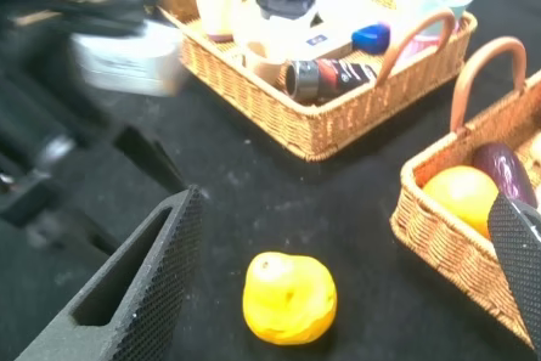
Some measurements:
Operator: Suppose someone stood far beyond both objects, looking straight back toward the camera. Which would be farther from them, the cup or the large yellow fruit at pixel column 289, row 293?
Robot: The large yellow fruit.
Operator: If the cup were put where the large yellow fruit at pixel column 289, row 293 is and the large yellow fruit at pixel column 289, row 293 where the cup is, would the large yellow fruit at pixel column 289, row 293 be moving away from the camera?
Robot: Yes.
